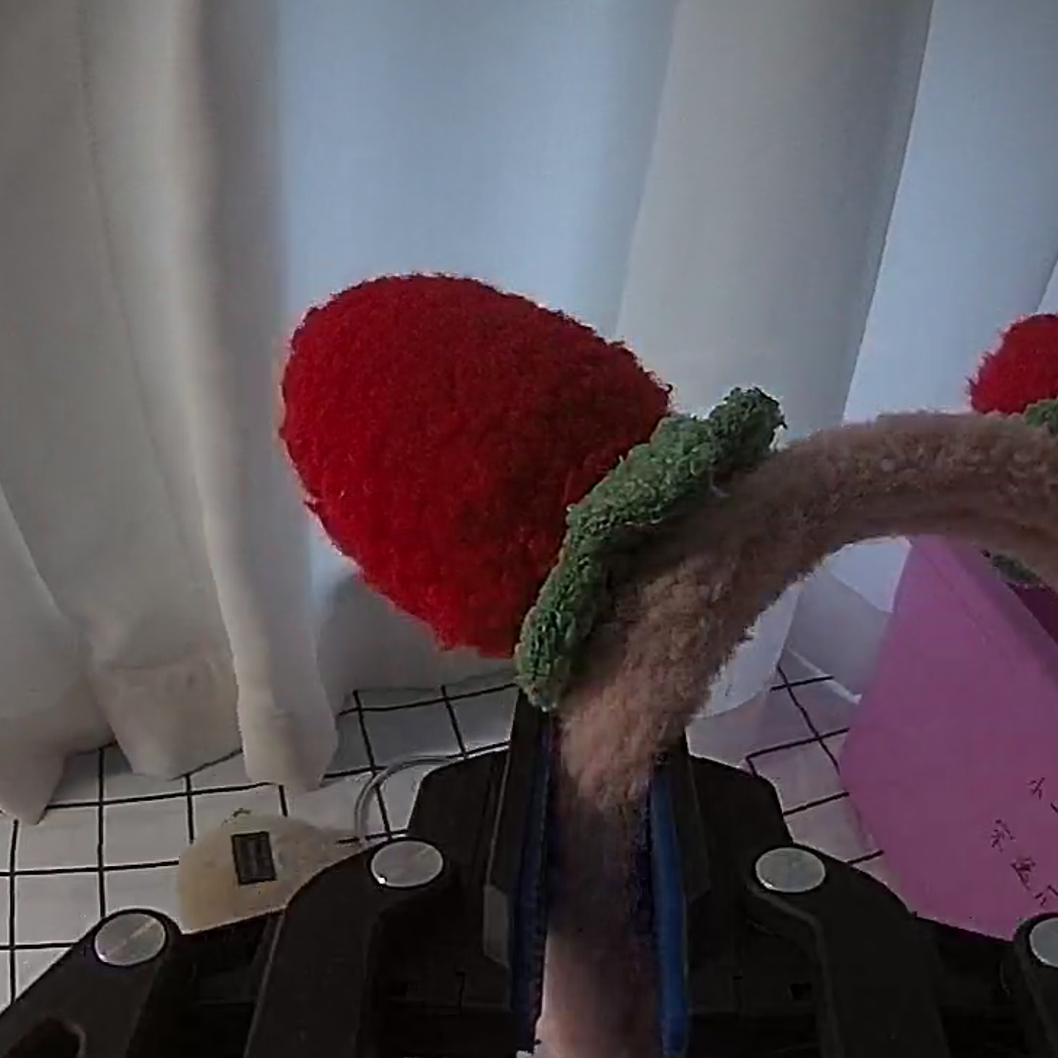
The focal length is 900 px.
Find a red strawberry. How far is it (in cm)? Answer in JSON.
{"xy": [448, 413], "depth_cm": 12.0}
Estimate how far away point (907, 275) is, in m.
0.381
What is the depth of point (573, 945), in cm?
9.1
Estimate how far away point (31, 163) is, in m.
0.223
